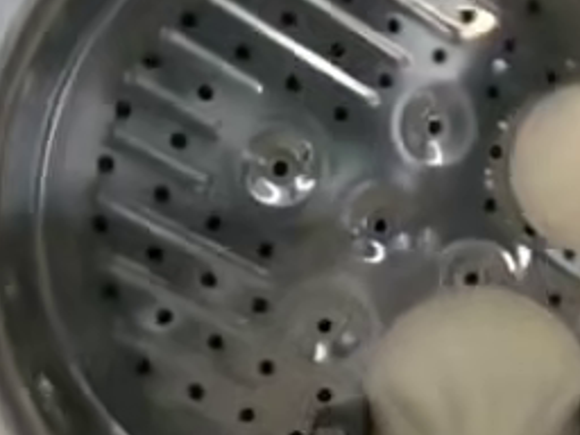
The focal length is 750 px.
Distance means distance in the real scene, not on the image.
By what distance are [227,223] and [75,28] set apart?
9.6 centimetres

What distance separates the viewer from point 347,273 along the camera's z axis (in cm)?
34.3

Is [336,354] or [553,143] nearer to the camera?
[553,143]

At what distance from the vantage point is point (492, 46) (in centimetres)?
33.8

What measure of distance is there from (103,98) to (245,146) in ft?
0.195

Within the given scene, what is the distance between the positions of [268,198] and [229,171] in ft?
0.066

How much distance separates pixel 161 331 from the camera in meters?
0.340

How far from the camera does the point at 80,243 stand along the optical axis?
334 millimetres

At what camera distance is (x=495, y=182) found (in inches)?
13.53

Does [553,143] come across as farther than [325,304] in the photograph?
No

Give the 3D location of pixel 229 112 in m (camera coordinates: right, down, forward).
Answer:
(-0.024, -0.045, 0.334)

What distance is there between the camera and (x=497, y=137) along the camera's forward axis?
34.2 centimetres

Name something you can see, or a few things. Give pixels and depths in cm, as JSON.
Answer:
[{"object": "tray", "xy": [236, 223], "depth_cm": 33.8}]

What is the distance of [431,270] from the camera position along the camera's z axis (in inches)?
13.58

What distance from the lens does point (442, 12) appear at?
0.336 metres

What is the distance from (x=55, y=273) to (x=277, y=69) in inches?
4.93

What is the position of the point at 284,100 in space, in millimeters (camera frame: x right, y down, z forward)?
(-1, -51, 335)
